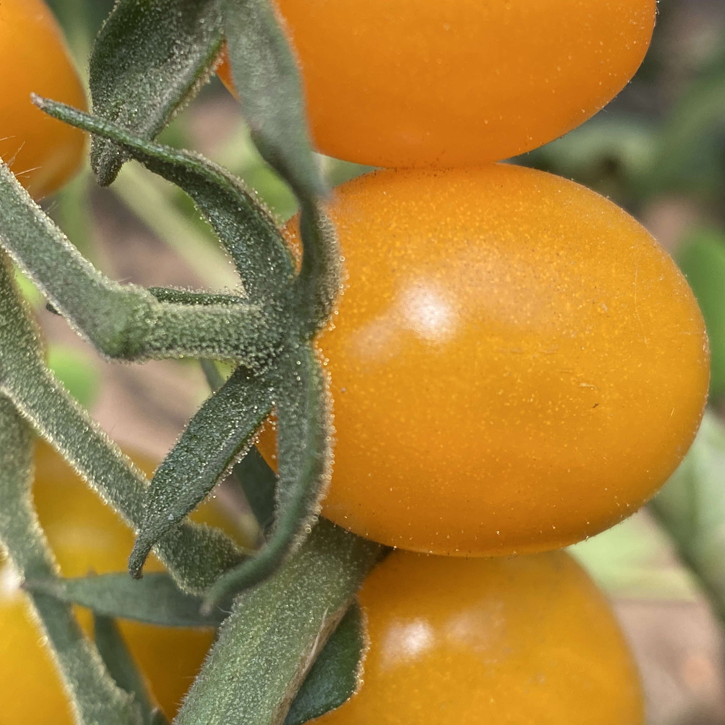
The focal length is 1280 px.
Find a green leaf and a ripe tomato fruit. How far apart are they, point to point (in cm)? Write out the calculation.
Green leaf: at (291, 468), depth: about 7.8 cm
Ripe tomato fruit: at (502, 363), depth: about 8.3 cm
Gap in the image plane: about 1.5 cm
Depth gap = 8.3 - 7.8 = 0.5 cm
Straight-line distance = sqrt(gap in the image plane^2 + depth gap^2) = sqrt(1.5^2 + 0.5^2) = 1.6 cm
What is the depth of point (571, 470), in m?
0.086
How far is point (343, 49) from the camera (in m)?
0.082
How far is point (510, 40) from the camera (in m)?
0.082
